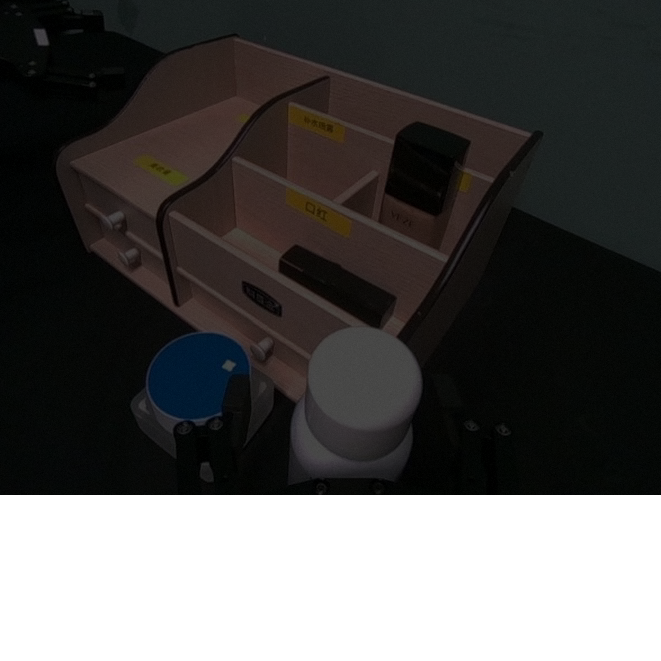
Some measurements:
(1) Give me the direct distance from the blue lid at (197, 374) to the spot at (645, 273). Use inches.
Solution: Around 15.5 inches
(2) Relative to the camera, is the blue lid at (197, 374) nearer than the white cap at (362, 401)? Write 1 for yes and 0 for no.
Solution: 0
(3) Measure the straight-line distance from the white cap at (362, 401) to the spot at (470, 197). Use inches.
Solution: Around 7.1 inches
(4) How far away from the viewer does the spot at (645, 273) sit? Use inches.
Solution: Around 15.8 inches
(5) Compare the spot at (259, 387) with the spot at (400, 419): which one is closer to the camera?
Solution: The spot at (400, 419)
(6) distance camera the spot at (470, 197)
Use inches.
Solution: Around 10.8 inches
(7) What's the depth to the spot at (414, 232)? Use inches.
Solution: Around 10.8 inches
